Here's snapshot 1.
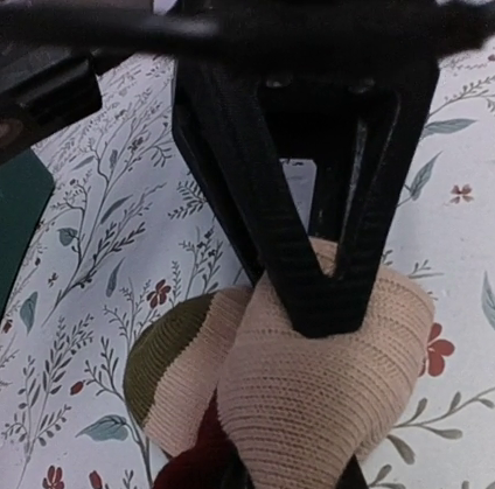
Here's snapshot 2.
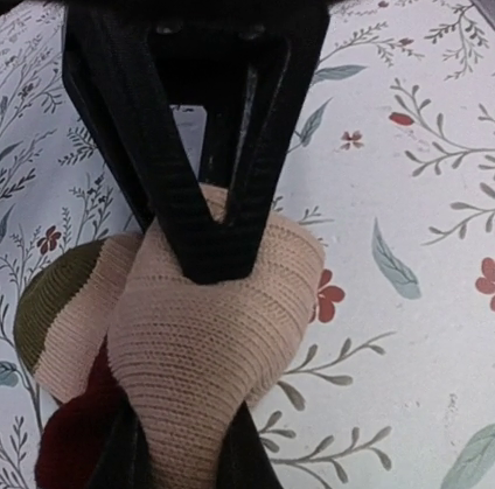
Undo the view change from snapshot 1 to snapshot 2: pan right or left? left
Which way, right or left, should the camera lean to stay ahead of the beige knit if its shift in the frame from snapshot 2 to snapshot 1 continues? right
